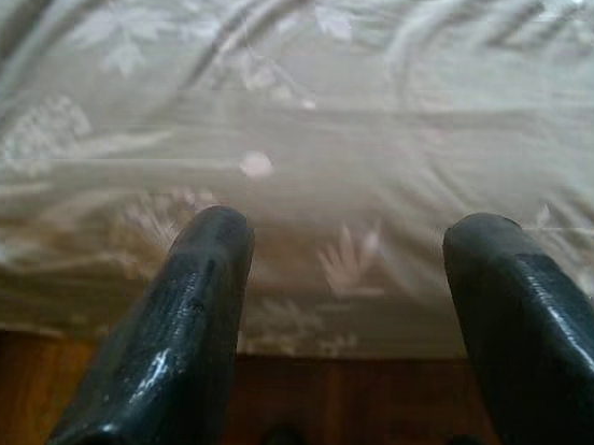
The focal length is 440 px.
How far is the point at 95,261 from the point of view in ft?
1.069

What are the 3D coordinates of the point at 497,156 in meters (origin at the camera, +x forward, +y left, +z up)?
(0.349, -0.165, 0.054)

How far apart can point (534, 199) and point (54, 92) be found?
381 mm

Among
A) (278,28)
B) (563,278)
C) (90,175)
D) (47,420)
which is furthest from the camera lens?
(47,420)

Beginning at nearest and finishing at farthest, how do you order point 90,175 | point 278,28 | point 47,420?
point 90,175 < point 278,28 < point 47,420

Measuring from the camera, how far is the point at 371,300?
34.3 centimetres

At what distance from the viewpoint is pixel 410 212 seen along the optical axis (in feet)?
1.089

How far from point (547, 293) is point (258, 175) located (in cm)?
27.6

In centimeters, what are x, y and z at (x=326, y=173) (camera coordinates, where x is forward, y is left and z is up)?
(33.3, -2.2, 3.8)

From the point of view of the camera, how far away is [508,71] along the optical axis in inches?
14.90

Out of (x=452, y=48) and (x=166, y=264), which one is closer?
(x=166, y=264)

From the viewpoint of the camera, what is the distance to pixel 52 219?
0.316m

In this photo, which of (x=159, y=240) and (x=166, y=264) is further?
(x=159, y=240)

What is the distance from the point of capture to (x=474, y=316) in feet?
0.281

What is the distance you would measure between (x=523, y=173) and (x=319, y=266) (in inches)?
7.25

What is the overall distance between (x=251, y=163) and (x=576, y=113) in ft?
0.949

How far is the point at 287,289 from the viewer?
340mm

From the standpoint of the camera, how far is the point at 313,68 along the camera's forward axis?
36.1cm

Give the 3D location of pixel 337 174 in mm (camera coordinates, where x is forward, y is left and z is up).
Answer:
(333, -30, 37)

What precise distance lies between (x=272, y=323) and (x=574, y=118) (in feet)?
1.057

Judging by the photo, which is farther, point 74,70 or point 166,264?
point 74,70

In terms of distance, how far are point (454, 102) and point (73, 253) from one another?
32.4cm

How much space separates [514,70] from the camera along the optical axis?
37.9 cm
